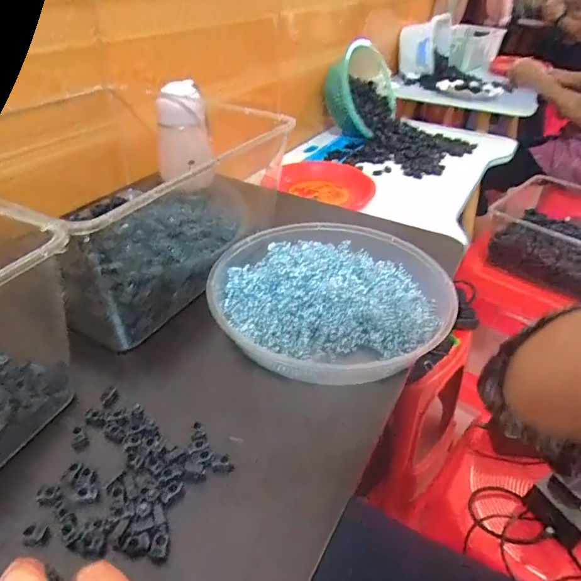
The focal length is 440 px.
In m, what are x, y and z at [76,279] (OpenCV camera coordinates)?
(-0.193, -0.010, 0.398)

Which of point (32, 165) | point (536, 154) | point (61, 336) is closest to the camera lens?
point (61, 336)

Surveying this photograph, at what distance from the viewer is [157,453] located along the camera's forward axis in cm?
31.1

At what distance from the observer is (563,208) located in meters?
1.525

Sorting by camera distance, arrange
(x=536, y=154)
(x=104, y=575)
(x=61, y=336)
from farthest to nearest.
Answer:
(x=536, y=154) > (x=61, y=336) > (x=104, y=575)

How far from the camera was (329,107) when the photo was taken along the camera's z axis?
48.10 inches

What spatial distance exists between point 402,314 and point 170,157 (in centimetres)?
40.8

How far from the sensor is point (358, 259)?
499mm

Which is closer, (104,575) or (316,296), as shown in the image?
(104,575)

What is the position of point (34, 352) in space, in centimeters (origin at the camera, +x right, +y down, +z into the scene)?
(-22.7, 5.5, 39.0)

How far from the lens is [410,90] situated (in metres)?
1.470

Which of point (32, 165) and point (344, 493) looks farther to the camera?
point (32, 165)

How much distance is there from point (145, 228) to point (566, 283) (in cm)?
90.3

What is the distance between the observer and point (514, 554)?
0.536m

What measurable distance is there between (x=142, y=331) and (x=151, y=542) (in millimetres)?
184

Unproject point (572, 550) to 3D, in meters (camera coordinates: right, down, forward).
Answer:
(0.350, 0.323, 0.548)

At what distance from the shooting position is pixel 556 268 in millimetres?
962

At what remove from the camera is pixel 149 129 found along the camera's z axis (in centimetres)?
70.6

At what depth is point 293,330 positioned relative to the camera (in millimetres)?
412

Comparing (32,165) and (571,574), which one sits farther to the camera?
(32,165)

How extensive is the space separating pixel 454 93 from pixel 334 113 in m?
0.417

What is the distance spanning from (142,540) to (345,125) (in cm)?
116.8

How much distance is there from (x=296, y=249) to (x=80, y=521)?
31.1 centimetres
